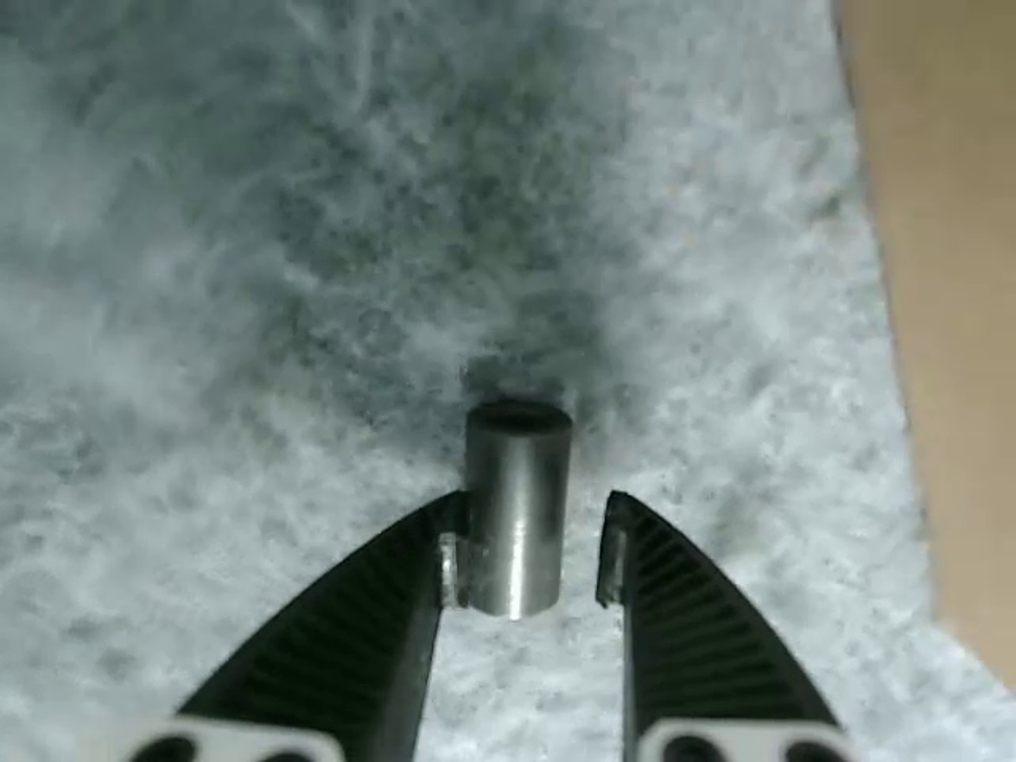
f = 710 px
### Can you estimate how wide the sleeve @ (516,477) actually is?
1.6 cm

### How far from the sleeve @ (516,477) is the box @ (939,318)?
7.3 cm

### Estimate the actual length of the sleeve @ (516,477).
3.6 cm

